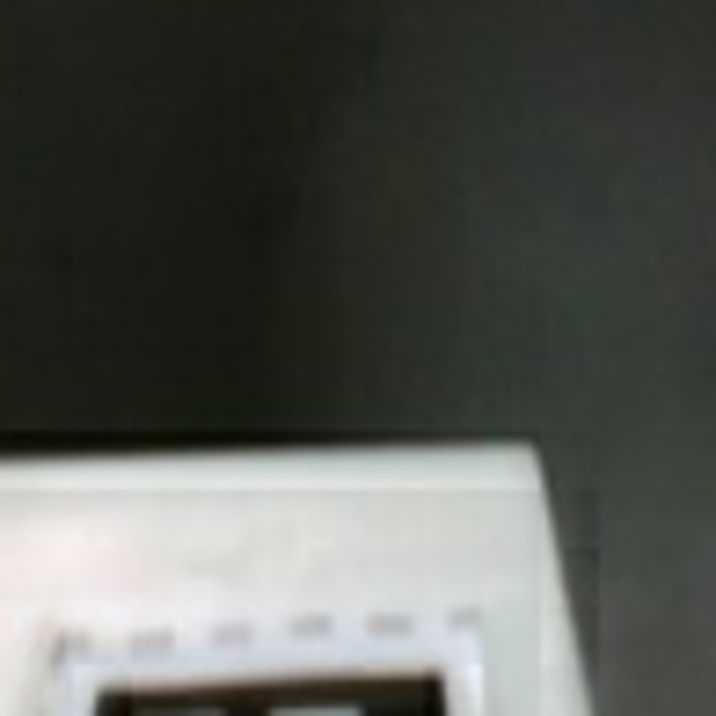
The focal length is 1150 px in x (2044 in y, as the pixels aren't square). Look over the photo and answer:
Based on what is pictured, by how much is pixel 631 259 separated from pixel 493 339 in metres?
0.016

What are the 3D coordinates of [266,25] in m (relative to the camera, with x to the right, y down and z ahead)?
(-0.010, -0.020, 0.124)

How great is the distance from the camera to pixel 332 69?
125 mm

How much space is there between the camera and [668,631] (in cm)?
14.0

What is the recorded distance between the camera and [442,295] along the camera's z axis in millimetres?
131

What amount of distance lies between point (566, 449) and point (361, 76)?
35mm

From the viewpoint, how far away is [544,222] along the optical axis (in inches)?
5.08

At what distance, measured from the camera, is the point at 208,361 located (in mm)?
131

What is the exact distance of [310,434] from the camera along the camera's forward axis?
0.134m

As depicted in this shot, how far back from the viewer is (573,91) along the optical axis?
126mm

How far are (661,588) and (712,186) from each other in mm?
29

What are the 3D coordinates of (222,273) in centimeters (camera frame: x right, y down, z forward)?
(-1.5, -0.5, 12.9)

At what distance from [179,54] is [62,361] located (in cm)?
2.4

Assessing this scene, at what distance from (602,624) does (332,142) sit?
47 millimetres

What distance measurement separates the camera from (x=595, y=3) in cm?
12.4

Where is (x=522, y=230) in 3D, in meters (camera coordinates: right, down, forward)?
(0.019, -0.008, 0.129)

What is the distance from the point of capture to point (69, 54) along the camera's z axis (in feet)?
0.406

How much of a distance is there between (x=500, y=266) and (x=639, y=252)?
1.6 centimetres
